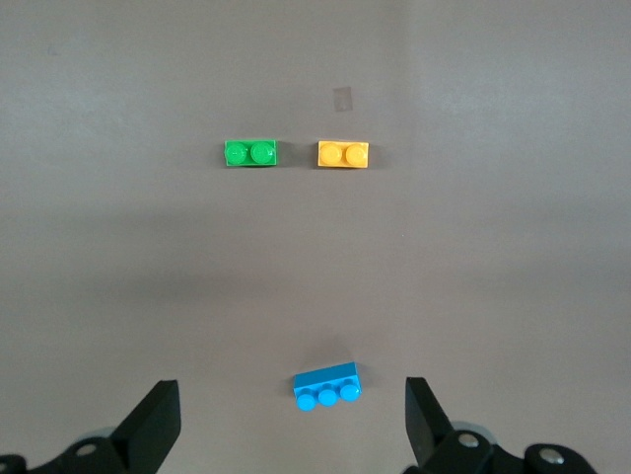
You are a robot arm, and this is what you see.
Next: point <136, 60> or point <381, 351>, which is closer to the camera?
point <136, 60>
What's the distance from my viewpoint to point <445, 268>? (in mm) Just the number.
548
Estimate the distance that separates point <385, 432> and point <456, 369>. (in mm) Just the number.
152
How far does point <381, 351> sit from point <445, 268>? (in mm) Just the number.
157
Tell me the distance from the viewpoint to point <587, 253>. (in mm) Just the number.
545
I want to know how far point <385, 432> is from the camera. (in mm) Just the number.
608
